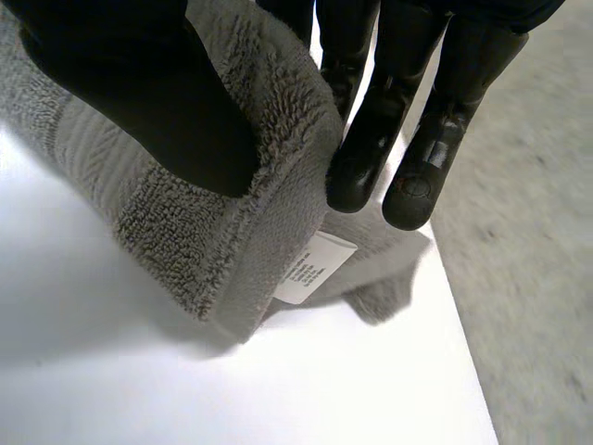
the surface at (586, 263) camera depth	44.6 cm
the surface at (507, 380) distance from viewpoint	48.0 cm
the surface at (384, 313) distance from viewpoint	34.2 cm
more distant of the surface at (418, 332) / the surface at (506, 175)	the surface at (506, 175)
